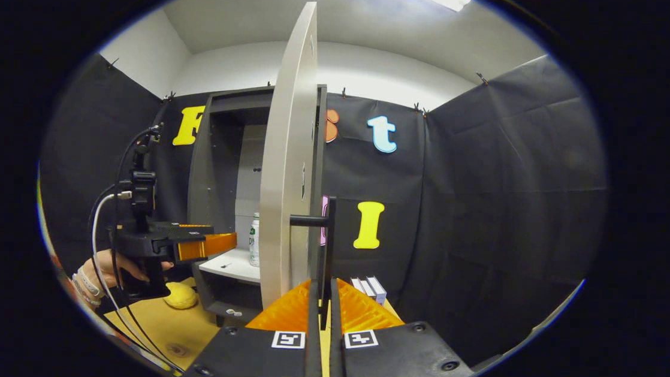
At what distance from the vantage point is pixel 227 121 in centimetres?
57.5

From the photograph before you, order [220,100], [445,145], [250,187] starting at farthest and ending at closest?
[445,145] > [250,187] > [220,100]

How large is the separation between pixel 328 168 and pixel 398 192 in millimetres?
375

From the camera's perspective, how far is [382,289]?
48.1 cm

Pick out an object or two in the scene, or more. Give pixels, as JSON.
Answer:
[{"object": "door handle", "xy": [326, 242]}]

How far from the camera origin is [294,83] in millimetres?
115

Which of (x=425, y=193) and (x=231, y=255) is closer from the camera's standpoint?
(x=231, y=255)

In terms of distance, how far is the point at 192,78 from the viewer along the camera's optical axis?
86.5 centimetres

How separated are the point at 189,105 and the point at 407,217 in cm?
147.2

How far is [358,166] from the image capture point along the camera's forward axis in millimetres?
929

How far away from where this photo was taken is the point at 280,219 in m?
0.107

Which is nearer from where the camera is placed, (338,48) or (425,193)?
(425,193)

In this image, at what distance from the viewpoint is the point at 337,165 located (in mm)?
916

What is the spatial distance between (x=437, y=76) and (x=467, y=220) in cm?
157.4

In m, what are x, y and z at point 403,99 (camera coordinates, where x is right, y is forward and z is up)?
(0.454, 1.078, 0.662)

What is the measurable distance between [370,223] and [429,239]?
1.069 feet

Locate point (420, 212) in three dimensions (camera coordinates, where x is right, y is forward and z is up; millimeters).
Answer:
(459, 941, -141)

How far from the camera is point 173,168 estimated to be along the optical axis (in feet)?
2.533
